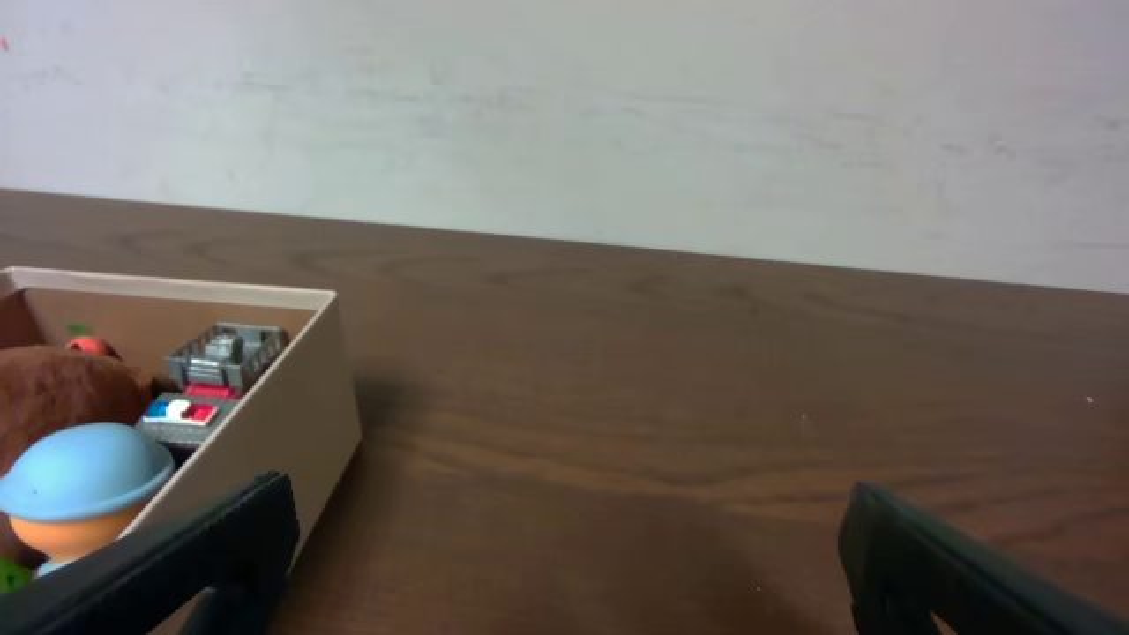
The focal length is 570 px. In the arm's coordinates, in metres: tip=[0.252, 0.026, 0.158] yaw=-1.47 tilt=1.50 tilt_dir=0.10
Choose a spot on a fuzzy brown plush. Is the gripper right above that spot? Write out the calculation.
Fuzzy brown plush: at (67, 388)
Spot straight below the gripper: below the picture
Error right in the picture ≈ -0.222 m
Error up in the picture ≈ 0.139 m
Picture right, in the arm's axes = (cos(yaw), sin(yaw)) = (cos(-1.47), sin(-1.47)) = (0.101, -0.995)
Picture up, in the arm's axes = (-sin(yaw), cos(yaw)) = (0.995, 0.101)
Move = error right × picture right + error up × picture up = -0.222 × (0.101, -0.995) + 0.139 × (0.995, 0.101) = (0.116, 0.235) m
Target = tip + move = (0.252, 0.026) + (0.116, 0.235) = (0.368, 0.261) m
Distance to move = √(0.116² + 0.235²) = 0.262 m
Lined up (within 0.02 m)? 0.262 ≥ 0.02, so no
